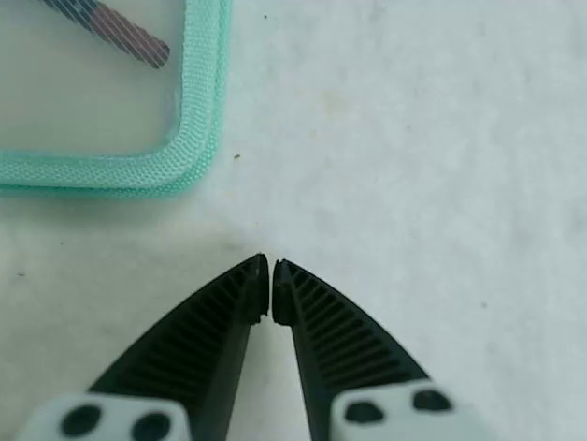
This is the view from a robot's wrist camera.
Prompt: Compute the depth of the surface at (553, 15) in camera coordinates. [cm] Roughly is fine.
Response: It's about 16 centimeters away.

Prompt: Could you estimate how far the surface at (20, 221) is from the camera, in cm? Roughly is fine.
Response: Its depth is about 16 centimeters.

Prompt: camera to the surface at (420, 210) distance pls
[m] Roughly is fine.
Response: The surface at (420, 210) sits about 0.15 meters away.

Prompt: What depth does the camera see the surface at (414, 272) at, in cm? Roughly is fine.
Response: I'd say 15 centimeters.

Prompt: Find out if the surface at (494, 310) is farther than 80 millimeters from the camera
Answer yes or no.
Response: yes

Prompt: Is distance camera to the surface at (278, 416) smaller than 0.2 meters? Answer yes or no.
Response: yes

